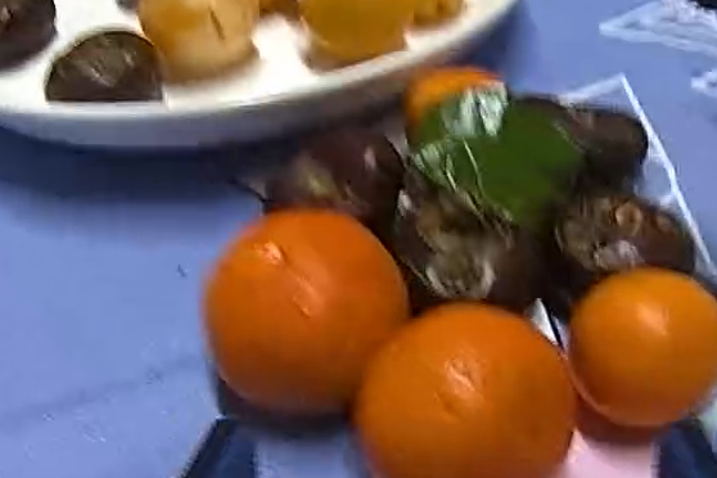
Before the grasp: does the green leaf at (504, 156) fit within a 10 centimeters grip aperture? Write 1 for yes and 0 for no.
1
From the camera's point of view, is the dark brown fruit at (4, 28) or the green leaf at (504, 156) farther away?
the dark brown fruit
